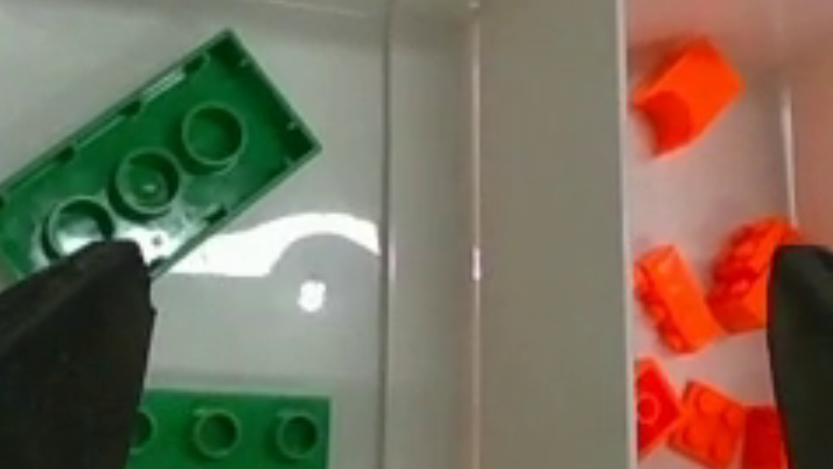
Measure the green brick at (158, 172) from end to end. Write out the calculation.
Actual size ≈ 6.1 cm
Edge pixels: (18, 271), (274, 92)
Size in the image = √((274 − 18)² + (271 − 92)²) = 312 px
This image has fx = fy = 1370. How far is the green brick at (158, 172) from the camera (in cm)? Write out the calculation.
Depth = focal length × actual size / size in the image = 1370 × 6.1 / 312 = 26.8 cm
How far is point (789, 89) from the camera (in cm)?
34.6
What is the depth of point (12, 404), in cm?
11.0
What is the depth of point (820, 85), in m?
0.335
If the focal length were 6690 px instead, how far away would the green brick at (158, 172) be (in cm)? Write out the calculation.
Depth = focal length × actual size / size in the image = 6690 × 6.1 / 312 = 130.8 cm
